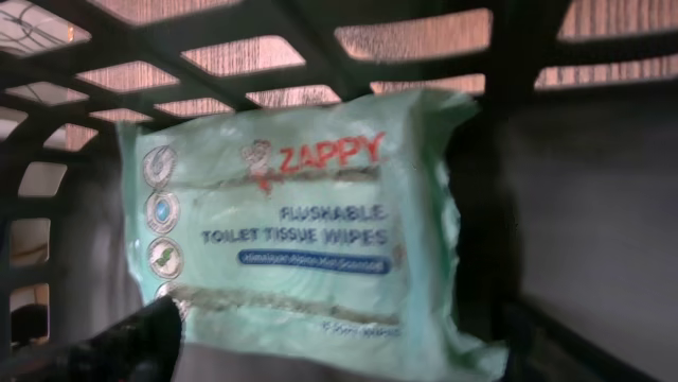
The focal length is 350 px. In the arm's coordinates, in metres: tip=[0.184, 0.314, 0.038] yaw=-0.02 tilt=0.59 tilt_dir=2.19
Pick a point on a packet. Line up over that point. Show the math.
Packet: at (292, 215)
Going straight down, the gripper lands at: (337, 313)
Gap right in the picture ≈ -0.012 m
Gap up in the picture ≈ 0.027 m
Picture right, in the arm's axes = (cos(yaw), sin(yaw)) = (cos(-0.02), sin(-0.02)) = (1.000, -0.020)
Picture up, in the arm's axes = (-sin(yaw), cos(yaw)) = (0.020, 1.000)
Move = gap right * picture right + gap up * picture up = -0.012 * (1.000, -0.020) + 0.027 * (0.020, 1.000) = (-0.011, 0.027) m
Goal = tip + move = (0.184, 0.314) + (-0.011, 0.027) = (0.173, 0.341) m
Length of the move = sqrt((-0.011)^2 + 0.027^2) = 0.029 m
Lined up before moving (within 0.02 m)? 0.029 >= 0.02, so no
